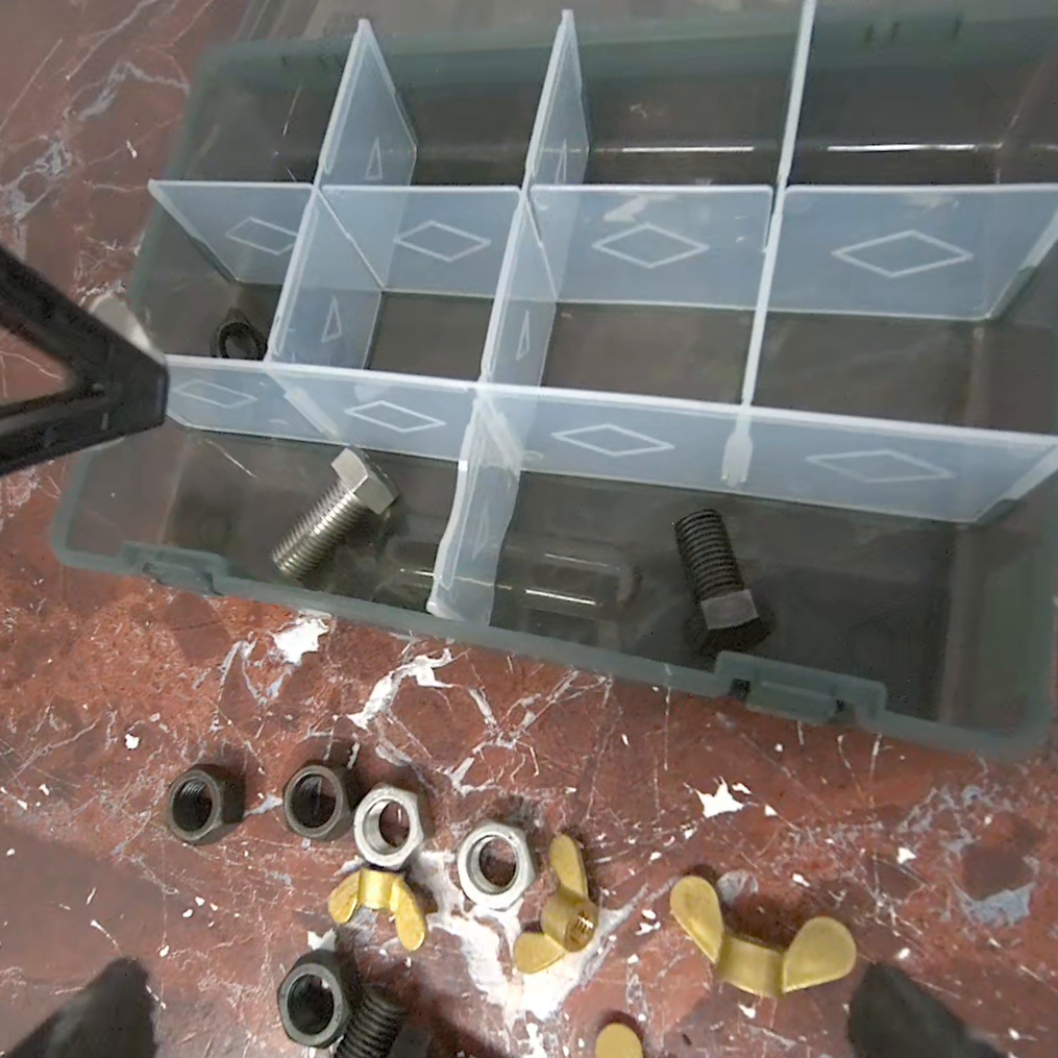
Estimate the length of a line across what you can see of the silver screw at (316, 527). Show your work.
Actual size ≈ 5.1 cm
Endpoints: (277, 567), (376, 469)
Size in pixels = sqrt((376 - 277)^2 + (567 - 469)^2) = 139 px
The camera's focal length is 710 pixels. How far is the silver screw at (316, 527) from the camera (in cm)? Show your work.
Depth = focal length * actual size / size in pixels = 710 * 5.1 / 139 = 26.1 cm
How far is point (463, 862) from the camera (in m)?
0.221
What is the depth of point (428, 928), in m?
0.232
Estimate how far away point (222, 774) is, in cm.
26.1
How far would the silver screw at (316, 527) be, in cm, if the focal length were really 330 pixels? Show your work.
Depth = focal length * actual size / size in pixels = 330 * 5.1 / 139 = 12.1 cm
